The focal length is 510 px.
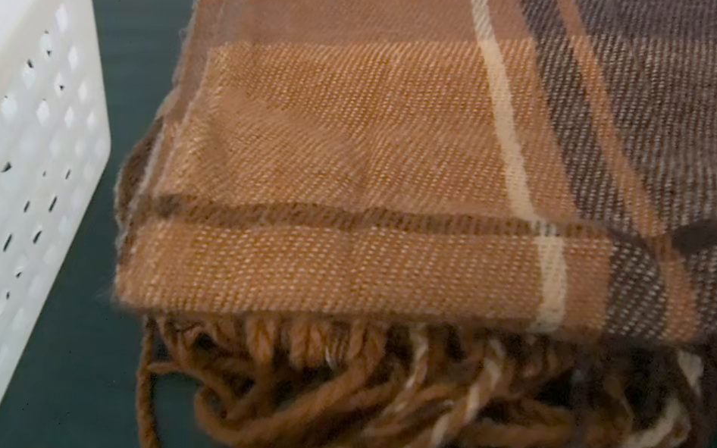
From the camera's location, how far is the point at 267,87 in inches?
6.84

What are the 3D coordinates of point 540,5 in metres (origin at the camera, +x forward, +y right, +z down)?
(0.205, 0.068, -0.079)

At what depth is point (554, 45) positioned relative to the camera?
0.19m

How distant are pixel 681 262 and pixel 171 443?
0.488 feet

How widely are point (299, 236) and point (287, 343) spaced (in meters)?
0.03

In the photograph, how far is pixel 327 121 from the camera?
16.6 cm

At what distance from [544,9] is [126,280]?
17.7 cm

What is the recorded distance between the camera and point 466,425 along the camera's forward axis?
13.8cm

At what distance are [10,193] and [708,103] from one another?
0.22m

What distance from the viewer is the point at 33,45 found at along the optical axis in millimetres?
123

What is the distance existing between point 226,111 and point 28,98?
60 millimetres

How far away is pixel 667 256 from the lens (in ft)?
0.48

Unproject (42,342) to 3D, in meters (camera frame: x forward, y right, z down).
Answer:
(0.162, -0.108, 0.038)

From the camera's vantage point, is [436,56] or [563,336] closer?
[563,336]

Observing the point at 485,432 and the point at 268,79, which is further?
the point at 268,79

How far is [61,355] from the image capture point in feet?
0.53

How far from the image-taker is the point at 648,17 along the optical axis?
0.668 ft

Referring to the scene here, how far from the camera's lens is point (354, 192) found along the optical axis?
0.15 metres

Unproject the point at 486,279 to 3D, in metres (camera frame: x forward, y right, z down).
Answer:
(0.138, 0.032, 0.013)

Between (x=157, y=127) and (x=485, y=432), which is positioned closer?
(x=485, y=432)

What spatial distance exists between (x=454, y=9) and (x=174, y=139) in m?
0.12
